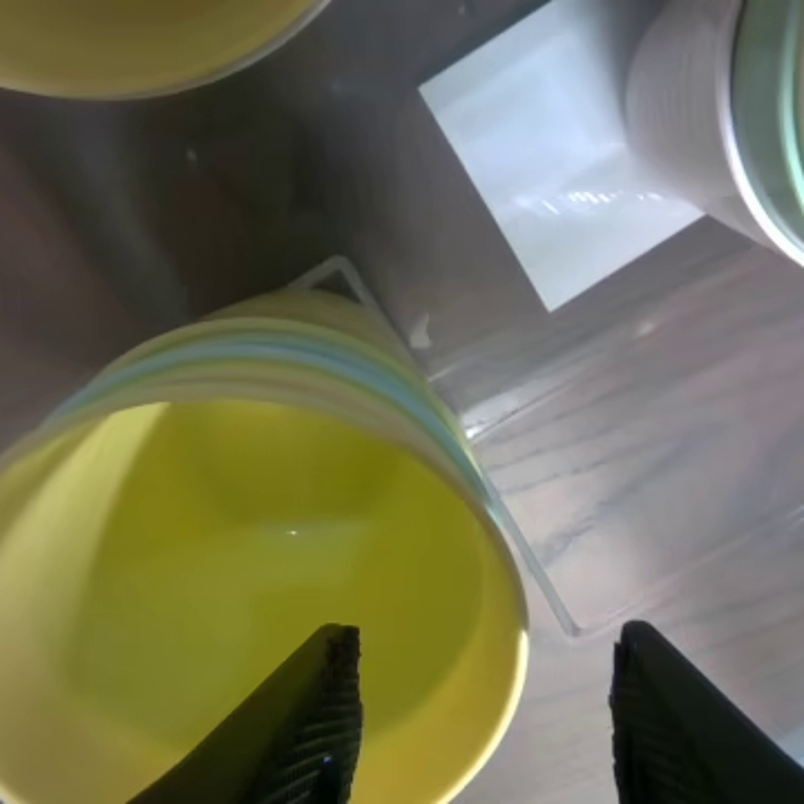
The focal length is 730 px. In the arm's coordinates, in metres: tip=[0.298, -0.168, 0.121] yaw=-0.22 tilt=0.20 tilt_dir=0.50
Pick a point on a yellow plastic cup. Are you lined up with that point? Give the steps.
Yellow plastic cup: at (70, 48)
Where the gripper would land: (400, 379)
Error right in the image ~ -0.061 m
Error up in the image ~ 0.082 m
Image right, in the arm's axes = (cos(yaw), sin(yaw)) = (cos(-0.22), sin(-0.22)) = (0.976, -0.218)
Image up, in the arm's axes = (-sin(yaw), cos(yaw)) = (0.218, 0.976)
Move = error right * image right + error up * image up = -0.061 * (0.976, -0.218) + 0.082 * (0.218, 0.976) = (-0.042, 0.093) m
Target = tip + move = (0.298, -0.168) + (-0.042, 0.093) = (0.256, -0.075) m
Length of the move = sqrt((-0.042)**2 + 0.093**2) = 0.102 m
Lined up (within 0.02 m)? 0.102 >= 0.02, so no
